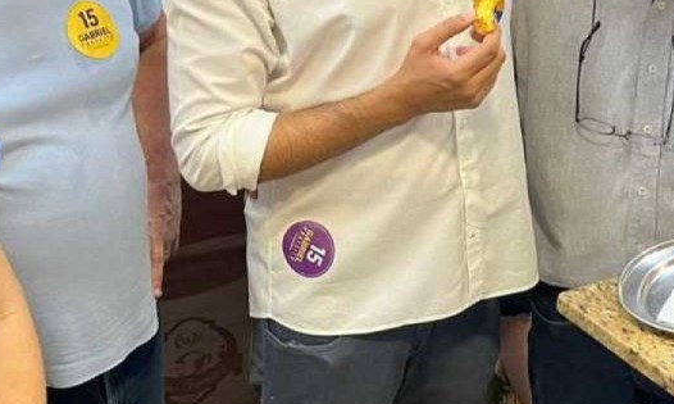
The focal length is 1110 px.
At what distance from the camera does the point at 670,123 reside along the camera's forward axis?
1.71 metres

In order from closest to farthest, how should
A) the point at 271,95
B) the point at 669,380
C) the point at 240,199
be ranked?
the point at 669,380
the point at 271,95
the point at 240,199

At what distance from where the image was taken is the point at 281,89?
1.60 m

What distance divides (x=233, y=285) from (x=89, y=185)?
953 mm

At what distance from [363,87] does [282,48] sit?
13 cm

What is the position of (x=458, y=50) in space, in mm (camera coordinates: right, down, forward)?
(174, -218, 1590)

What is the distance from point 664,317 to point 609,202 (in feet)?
1.06

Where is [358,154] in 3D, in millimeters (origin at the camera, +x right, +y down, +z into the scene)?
(30, -70, 1612)

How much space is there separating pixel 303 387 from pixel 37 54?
63cm

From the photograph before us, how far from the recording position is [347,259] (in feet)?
5.38

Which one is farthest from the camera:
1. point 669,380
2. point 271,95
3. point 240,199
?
point 240,199

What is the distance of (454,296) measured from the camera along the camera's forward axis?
1710 mm

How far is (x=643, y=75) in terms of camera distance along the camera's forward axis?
1.70m

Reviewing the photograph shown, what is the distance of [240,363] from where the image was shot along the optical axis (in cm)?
254

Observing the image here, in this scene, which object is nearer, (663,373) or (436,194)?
(663,373)

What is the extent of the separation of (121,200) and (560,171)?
2.29 feet

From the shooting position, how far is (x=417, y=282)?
1.67m

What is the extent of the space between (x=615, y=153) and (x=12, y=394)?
97 centimetres

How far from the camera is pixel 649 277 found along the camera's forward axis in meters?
1.56

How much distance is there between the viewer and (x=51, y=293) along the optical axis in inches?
60.1

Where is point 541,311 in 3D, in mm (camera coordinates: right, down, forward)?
(349, 184, 1931)

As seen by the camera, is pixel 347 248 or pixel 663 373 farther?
pixel 347 248
